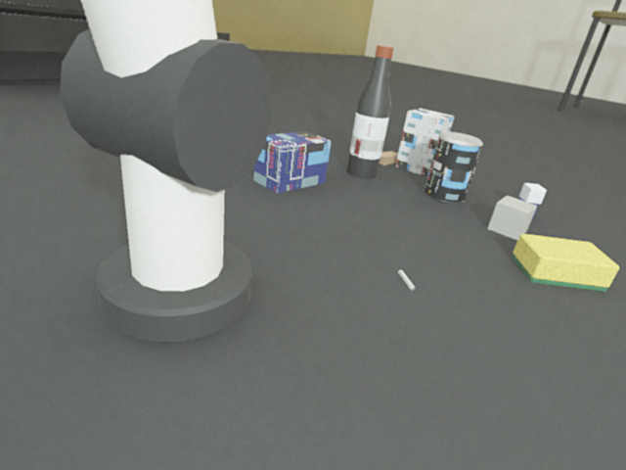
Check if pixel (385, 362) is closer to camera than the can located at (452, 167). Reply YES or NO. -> YES
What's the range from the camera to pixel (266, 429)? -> 284 millimeters
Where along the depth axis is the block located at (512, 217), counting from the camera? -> 613 millimeters
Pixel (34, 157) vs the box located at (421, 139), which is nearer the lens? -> pixel (34, 157)
